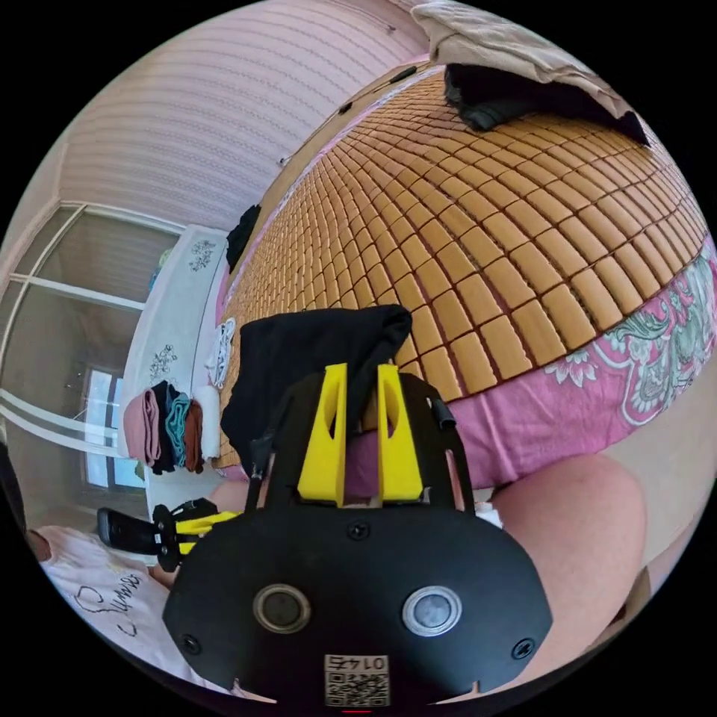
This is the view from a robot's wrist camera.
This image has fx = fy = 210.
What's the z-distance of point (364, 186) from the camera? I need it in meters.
That's 0.292 m.
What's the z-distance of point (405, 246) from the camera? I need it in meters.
That's 0.203 m.
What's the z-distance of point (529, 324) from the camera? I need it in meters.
That's 0.115 m.
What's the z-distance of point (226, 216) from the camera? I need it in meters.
That's 1.377 m.
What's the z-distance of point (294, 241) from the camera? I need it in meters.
That's 0.460 m.
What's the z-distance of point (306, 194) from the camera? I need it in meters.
That's 0.500 m.
